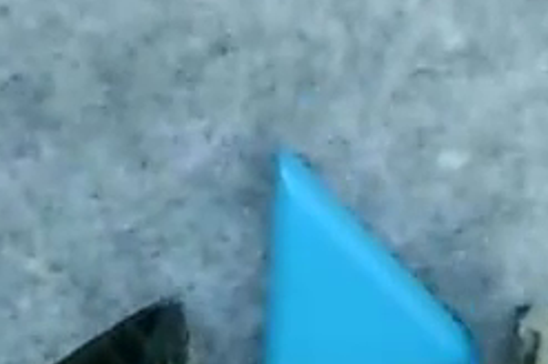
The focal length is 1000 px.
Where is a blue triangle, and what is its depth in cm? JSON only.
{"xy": [347, 336], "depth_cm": 11.2}
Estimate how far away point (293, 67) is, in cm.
10.7
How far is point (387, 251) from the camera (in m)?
0.11
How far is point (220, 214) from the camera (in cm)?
11.5
